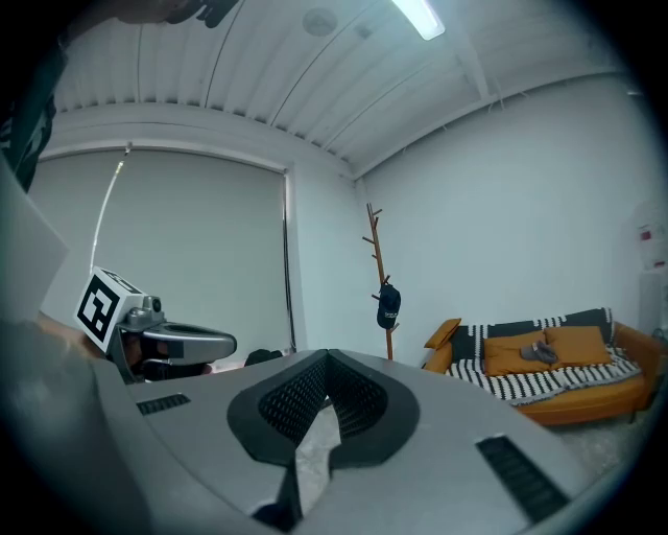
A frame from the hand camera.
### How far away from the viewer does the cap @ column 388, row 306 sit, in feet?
Approximately 2.9 feet.

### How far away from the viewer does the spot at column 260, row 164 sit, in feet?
Approximately 4.7 feet.

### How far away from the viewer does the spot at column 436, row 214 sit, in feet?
Approximately 4.4 feet.

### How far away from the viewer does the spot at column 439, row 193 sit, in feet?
Approximately 4.2 feet.

